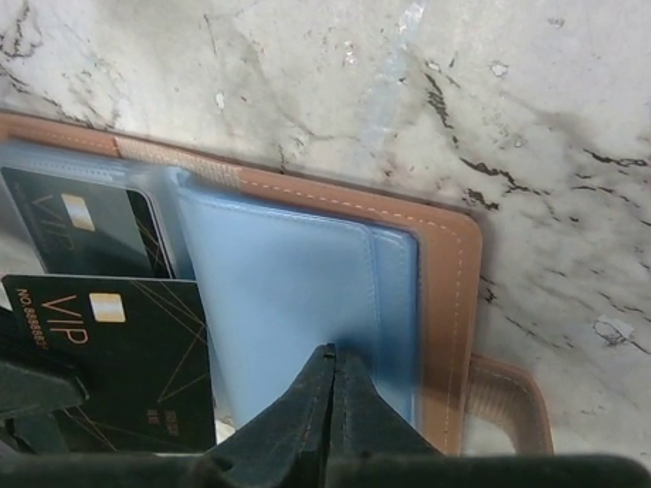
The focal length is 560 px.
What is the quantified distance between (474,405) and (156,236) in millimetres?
95

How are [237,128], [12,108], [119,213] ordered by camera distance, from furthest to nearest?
1. [12,108]
2. [119,213]
3. [237,128]

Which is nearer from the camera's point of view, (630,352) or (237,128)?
(630,352)

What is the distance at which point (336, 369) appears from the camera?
12.4 centimetres

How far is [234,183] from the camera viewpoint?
0.140 meters

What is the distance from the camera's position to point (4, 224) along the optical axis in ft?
0.732

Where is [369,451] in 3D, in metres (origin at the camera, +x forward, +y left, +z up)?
(0.078, -0.006, -0.030)

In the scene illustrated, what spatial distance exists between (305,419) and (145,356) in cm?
9.9

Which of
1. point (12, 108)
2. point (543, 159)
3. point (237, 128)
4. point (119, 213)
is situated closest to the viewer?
point (543, 159)

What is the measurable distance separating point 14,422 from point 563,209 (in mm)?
371

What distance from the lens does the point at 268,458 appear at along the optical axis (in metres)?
0.075

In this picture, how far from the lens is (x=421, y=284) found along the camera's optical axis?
0.403 feet

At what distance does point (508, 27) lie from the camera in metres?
0.091

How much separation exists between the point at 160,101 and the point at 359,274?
2.56 inches

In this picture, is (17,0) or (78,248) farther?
(78,248)

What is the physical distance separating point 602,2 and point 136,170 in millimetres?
113

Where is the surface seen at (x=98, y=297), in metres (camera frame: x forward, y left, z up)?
(0.161, 0.064, -0.015)

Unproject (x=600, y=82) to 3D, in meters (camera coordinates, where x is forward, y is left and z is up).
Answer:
(0.088, -0.044, 0.026)

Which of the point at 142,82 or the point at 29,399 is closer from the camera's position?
the point at 142,82

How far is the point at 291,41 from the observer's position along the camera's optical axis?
0.114m

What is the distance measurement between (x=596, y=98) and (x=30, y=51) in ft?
0.469

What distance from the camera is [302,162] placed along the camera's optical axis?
0.423 feet

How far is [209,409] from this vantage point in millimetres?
191
